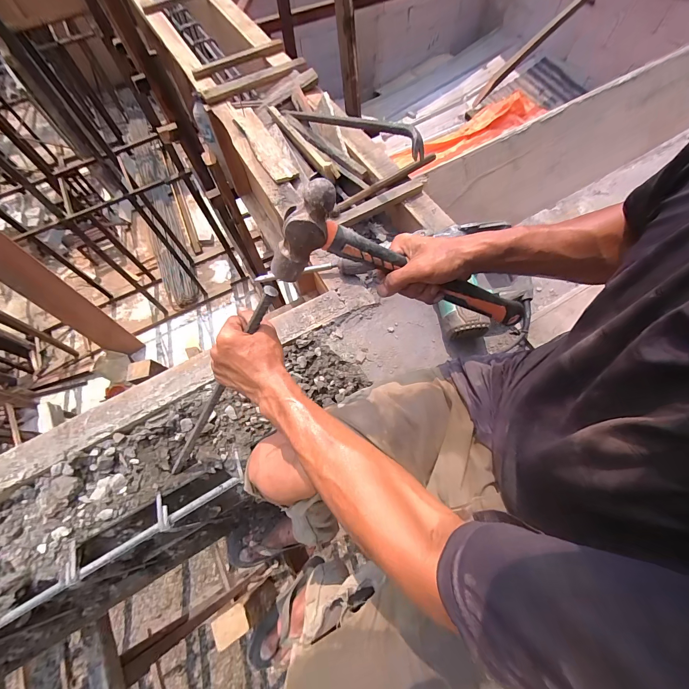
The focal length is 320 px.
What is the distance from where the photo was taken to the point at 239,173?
122.5cm

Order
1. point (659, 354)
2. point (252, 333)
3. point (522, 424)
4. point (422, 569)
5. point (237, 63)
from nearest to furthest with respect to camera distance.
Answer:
1. point (659, 354)
2. point (422, 569)
3. point (522, 424)
4. point (252, 333)
5. point (237, 63)

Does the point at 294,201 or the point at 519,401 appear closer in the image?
the point at 519,401

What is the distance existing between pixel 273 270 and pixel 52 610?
0.78m

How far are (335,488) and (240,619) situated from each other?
1.690 ft

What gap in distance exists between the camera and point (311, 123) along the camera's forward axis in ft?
2.85

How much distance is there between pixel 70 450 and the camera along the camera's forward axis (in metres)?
0.55

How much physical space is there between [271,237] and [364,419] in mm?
997

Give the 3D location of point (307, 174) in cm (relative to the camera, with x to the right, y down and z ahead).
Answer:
(-9.7, -44.9, 83.3)

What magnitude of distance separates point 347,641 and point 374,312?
51.5 cm

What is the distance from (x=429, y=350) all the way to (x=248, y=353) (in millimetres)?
373

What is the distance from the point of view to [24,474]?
0.54 m

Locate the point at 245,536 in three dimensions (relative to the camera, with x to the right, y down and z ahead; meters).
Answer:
(-0.250, 0.487, 0.801)

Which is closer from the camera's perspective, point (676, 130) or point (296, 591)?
point (296, 591)

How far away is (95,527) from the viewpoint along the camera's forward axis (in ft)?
1.76

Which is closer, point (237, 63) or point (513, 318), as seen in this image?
point (513, 318)

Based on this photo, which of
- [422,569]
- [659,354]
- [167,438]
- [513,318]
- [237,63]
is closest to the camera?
[659,354]

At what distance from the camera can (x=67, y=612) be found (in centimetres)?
62.9

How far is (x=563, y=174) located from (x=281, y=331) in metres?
1.12

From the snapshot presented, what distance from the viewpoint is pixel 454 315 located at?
57.2cm

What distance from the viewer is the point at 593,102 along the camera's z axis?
39.60 inches

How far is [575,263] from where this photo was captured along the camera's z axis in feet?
1.26

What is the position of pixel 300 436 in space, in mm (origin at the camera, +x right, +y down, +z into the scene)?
(-47, 97, 335)
